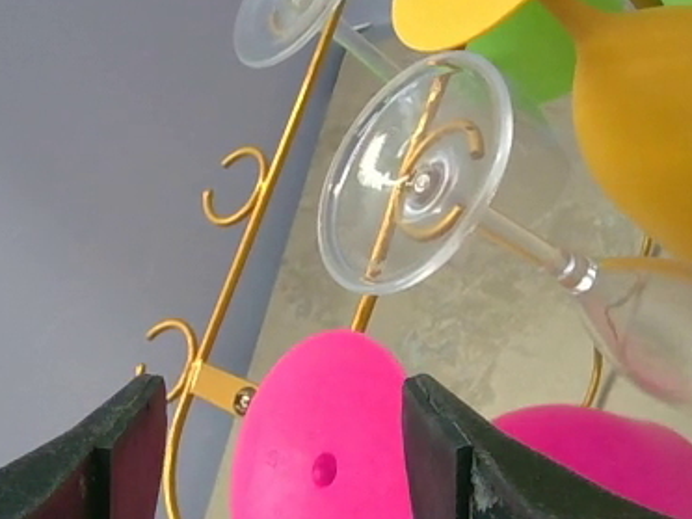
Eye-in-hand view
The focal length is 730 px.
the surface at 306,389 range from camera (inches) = 8.0
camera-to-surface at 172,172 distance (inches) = 30.4
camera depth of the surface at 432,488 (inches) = 4.6
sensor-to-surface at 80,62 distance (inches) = 27.7
